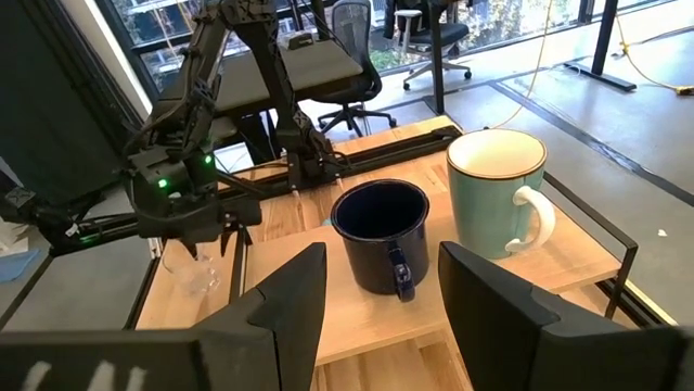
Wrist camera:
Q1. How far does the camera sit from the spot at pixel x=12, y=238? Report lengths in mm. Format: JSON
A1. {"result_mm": 2601}

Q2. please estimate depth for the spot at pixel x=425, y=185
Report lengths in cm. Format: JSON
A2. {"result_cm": 78.6}

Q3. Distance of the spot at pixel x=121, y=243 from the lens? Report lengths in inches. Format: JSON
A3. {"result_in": 93.9}

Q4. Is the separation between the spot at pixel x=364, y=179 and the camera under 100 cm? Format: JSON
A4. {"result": true}

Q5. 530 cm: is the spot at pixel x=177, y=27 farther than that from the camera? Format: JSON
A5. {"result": false}

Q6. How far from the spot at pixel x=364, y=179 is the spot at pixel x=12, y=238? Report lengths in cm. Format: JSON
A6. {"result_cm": 313.6}

